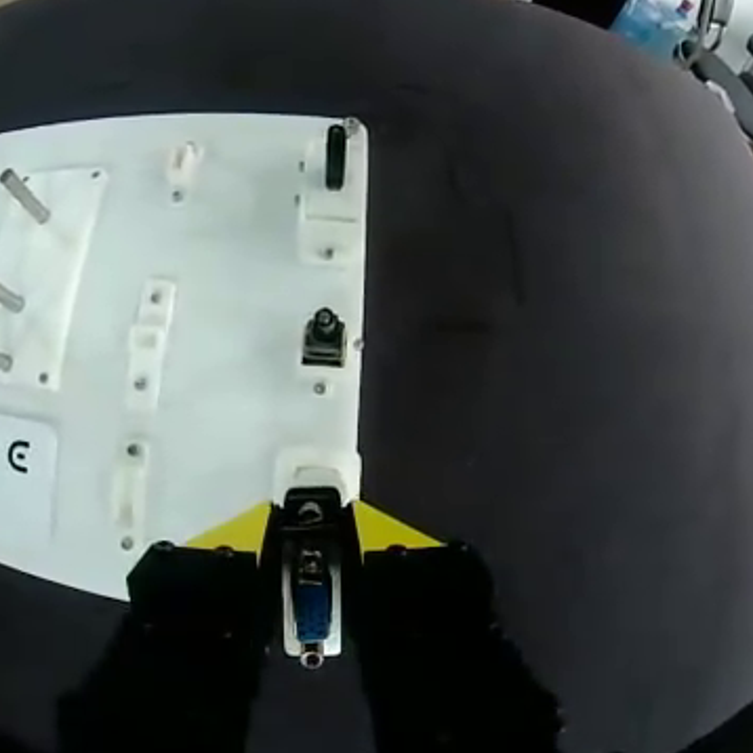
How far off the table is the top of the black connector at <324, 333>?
~3.2 centimeters.
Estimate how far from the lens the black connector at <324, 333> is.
~17.1 centimeters.
